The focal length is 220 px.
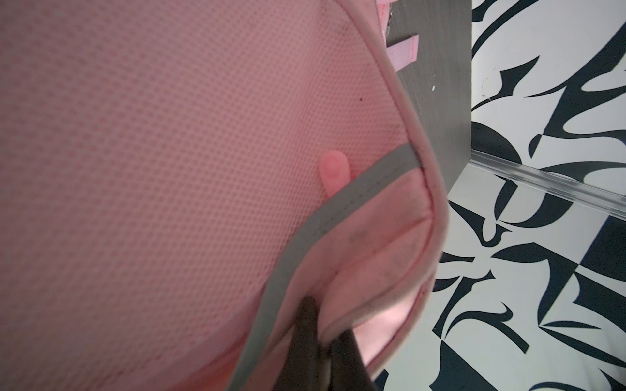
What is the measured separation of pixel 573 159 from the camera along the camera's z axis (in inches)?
19.18

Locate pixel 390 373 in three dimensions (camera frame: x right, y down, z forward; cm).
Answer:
(19.6, 48.5, 60.9)

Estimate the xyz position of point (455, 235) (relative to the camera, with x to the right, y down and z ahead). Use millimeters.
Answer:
(397, 134, 644)

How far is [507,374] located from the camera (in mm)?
497

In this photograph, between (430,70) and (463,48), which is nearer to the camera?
(430,70)

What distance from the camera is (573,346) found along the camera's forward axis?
1.517 ft

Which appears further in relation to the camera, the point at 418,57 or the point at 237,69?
the point at 418,57

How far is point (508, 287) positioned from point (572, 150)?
32.6cm

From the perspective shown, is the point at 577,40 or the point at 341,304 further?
the point at 577,40

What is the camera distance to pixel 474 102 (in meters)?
0.513

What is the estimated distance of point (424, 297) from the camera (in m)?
0.090

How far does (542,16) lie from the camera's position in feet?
1.023

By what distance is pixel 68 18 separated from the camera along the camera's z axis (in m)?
0.049

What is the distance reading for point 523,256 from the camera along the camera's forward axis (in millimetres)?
552

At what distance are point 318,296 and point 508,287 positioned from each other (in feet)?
2.232

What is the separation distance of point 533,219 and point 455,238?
0.608 ft

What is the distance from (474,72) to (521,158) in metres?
0.297
